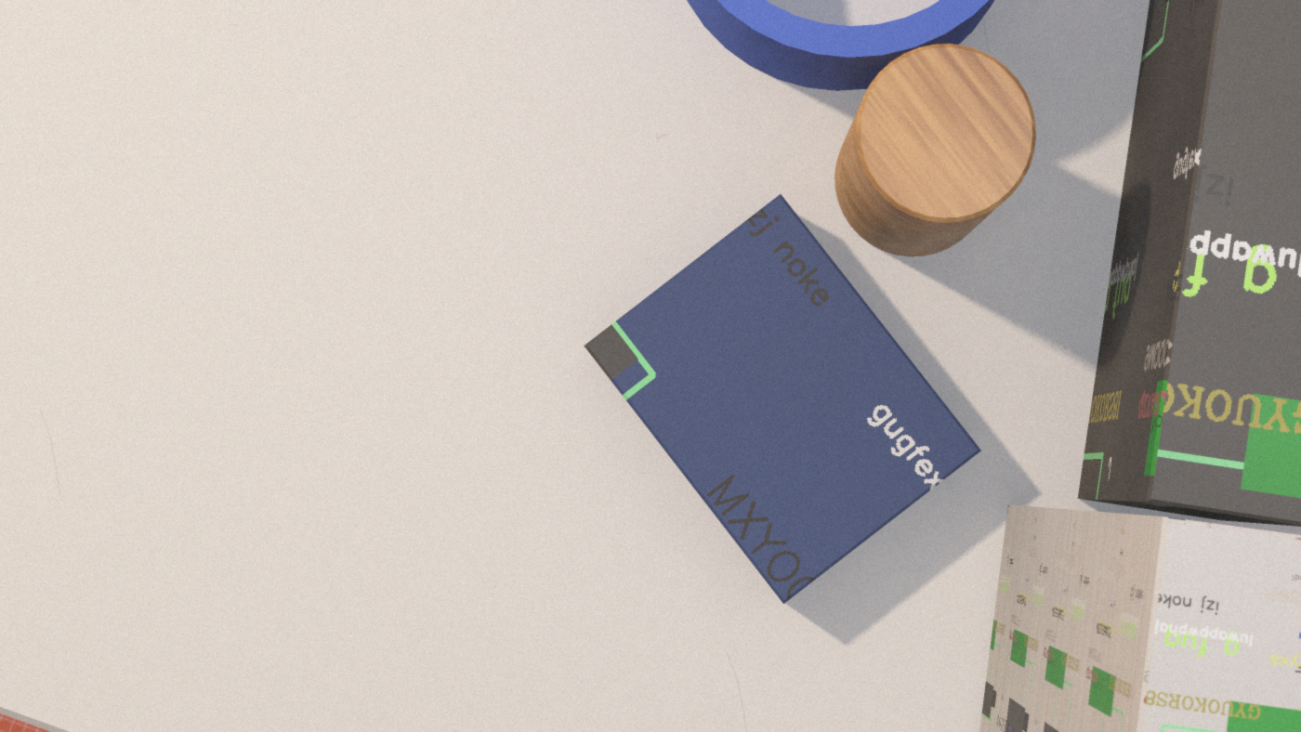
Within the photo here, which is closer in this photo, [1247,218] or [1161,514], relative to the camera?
[1247,218]

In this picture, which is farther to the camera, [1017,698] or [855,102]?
[855,102]

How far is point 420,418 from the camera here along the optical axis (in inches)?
23.66

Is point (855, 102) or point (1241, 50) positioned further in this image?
point (855, 102)

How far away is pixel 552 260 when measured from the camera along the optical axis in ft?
1.976

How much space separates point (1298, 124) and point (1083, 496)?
12.2cm

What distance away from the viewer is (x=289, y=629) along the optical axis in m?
0.599

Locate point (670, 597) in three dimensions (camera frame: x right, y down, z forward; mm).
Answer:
(5, 60, 597)

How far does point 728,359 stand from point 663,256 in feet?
0.126

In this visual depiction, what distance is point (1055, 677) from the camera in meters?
0.488

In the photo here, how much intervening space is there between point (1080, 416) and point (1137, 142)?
2.81 inches

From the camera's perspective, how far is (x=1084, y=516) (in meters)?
0.479

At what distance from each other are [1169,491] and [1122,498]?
30mm

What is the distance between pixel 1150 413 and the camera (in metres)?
0.515

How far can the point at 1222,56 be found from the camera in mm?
509

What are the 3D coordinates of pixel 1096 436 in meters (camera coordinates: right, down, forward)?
(0.112, 0.018, 0.582)

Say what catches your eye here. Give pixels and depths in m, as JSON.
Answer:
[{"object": "cylinder", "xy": [934, 150], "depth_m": 0.520}]

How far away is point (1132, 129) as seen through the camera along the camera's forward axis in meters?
0.598
